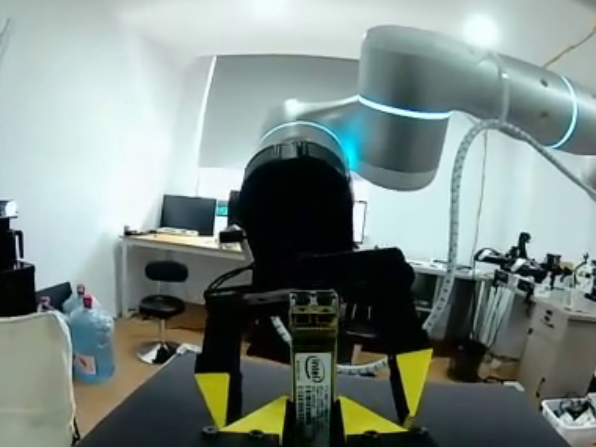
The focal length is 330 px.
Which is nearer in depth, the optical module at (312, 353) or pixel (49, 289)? the optical module at (312, 353)
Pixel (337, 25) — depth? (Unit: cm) roughly 230.8 centimeters
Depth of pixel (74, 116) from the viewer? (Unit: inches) roughly 73.2 inches
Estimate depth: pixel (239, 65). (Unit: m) roughly 3.060 meters
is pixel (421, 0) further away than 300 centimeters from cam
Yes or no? no
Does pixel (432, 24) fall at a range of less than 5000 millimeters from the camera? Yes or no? yes
